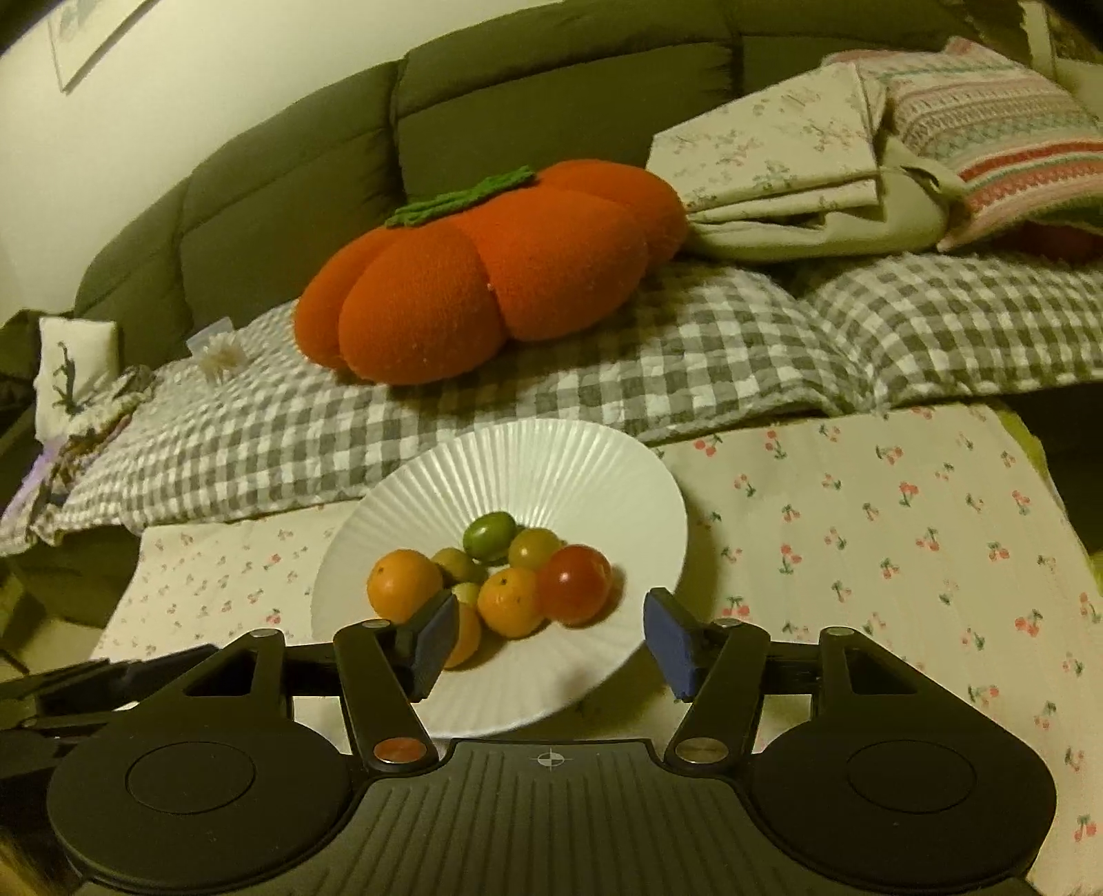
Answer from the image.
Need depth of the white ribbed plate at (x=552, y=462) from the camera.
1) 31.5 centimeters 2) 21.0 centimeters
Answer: 1) 31.5 centimeters
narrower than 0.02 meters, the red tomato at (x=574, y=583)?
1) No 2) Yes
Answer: 1) No
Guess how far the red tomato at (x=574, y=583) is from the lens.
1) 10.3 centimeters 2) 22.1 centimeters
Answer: 2) 22.1 centimeters
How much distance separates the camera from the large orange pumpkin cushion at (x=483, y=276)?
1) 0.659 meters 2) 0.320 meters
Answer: 2) 0.320 meters
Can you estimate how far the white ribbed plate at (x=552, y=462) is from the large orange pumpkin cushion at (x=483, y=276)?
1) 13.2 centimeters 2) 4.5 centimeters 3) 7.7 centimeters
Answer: 1) 13.2 centimeters
